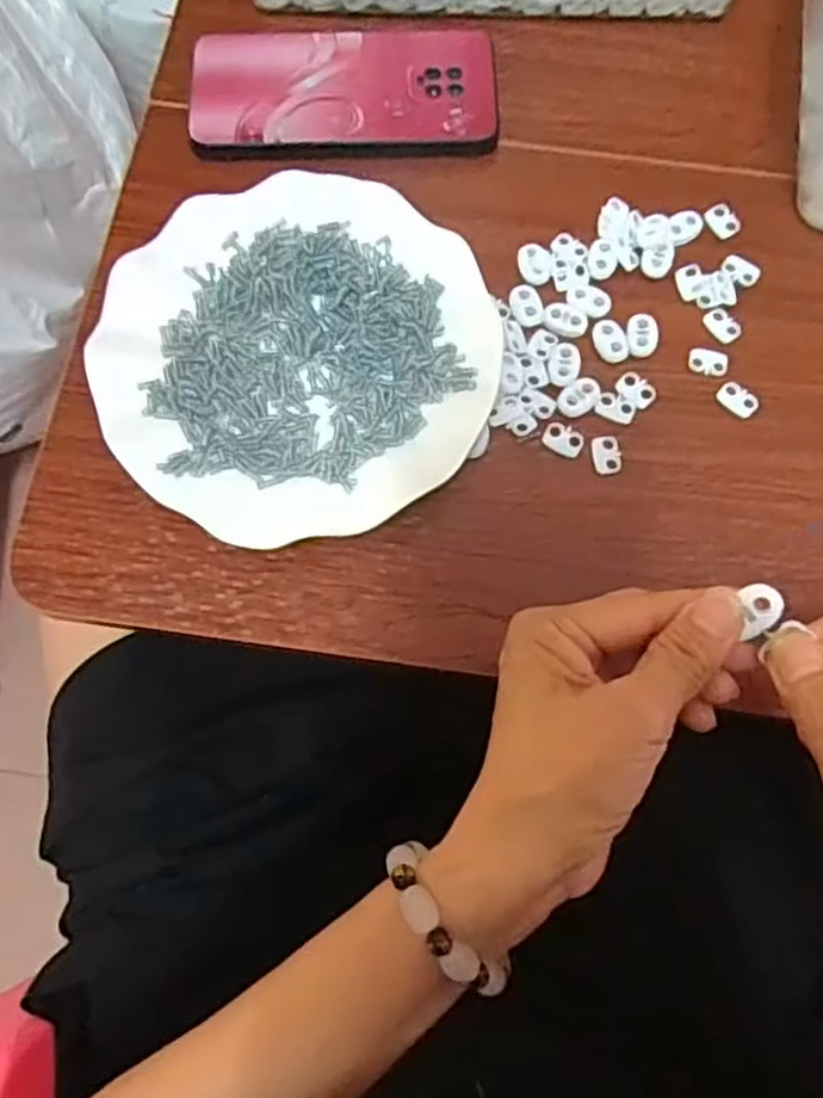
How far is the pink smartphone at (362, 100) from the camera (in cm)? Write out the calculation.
Opposite edges: (189, 96), (498, 92)
True size across the line of sight ≈ 16.8 cm
Size in the image = √((498 − 189)² + (96 − 92)²) = 309 px
Focal length ≈ 800 px
Depth = focal length × true size ÷ size in the image = 800 × 16.8 ÷ 309 = 43.5 cm
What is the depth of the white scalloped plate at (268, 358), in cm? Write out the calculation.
Opposite edges: (84, 358), (501, 358)
True size across the line of sight ≈ 19.9 cm
Size in the image = 501 − 84 = 417 px
Depth = focal length × true size ÷ size in the image = 800 × 19.9 ÷ 417 = 38.2 cm
